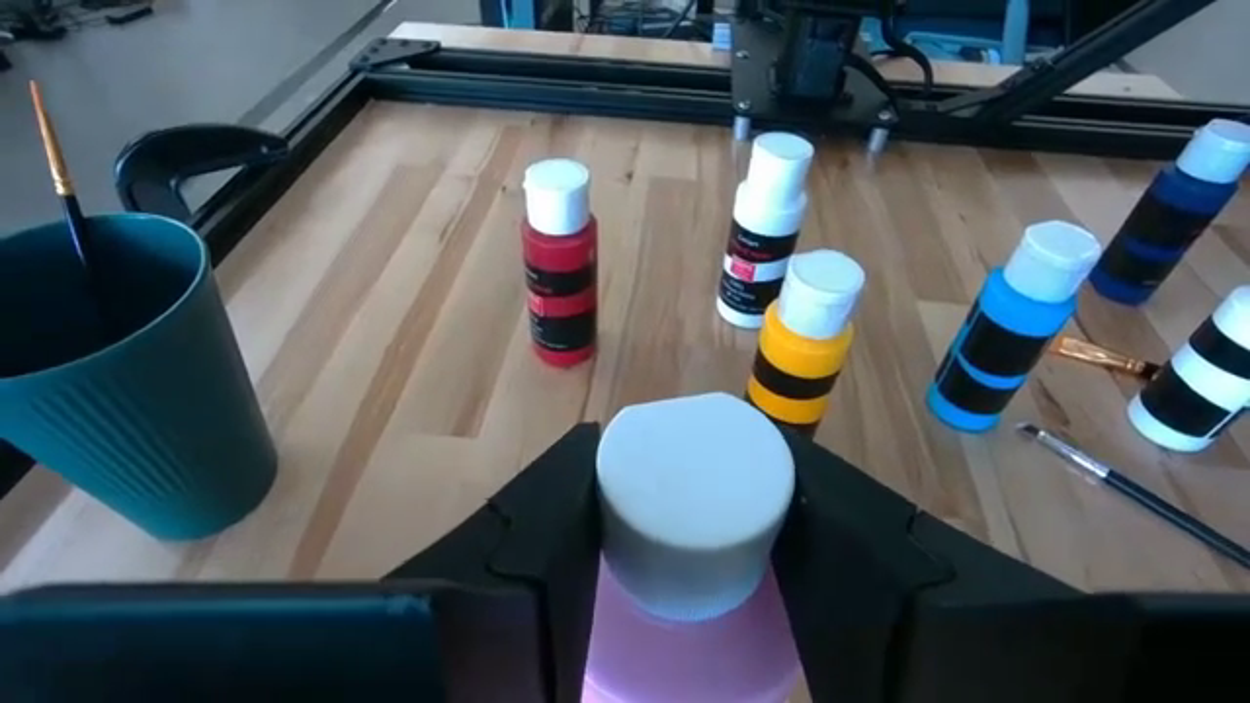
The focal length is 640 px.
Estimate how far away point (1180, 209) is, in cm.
32.7
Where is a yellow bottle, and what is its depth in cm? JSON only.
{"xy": [809, 330], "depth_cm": 22.6}
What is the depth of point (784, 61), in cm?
49.4
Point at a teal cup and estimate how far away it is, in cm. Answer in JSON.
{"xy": [127, 397], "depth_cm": 18.6}
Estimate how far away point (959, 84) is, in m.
0.529
